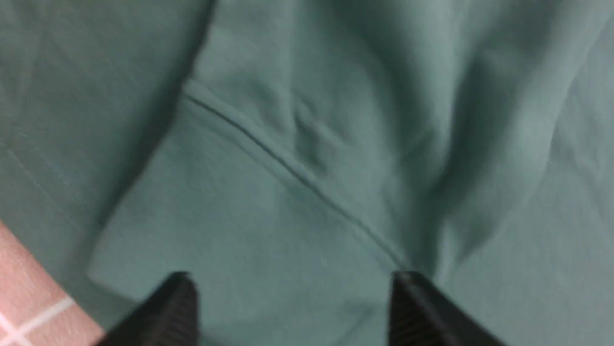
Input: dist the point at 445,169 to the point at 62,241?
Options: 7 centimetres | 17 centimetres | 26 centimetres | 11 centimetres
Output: 11 centimetres
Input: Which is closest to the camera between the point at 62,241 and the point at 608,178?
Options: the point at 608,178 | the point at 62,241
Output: the point at 62,241
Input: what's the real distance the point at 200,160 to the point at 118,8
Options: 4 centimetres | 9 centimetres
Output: 4 centimetres
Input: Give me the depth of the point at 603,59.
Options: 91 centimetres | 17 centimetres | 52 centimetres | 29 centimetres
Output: 17 centimetres
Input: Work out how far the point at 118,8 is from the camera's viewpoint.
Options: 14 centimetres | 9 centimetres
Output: 14 centimetres
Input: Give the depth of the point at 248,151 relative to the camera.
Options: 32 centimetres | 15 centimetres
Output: 15 centimetres
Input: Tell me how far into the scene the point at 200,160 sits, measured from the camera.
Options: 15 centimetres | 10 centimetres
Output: 15 centimetres
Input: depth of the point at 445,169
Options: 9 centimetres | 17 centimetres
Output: 17 centimetres
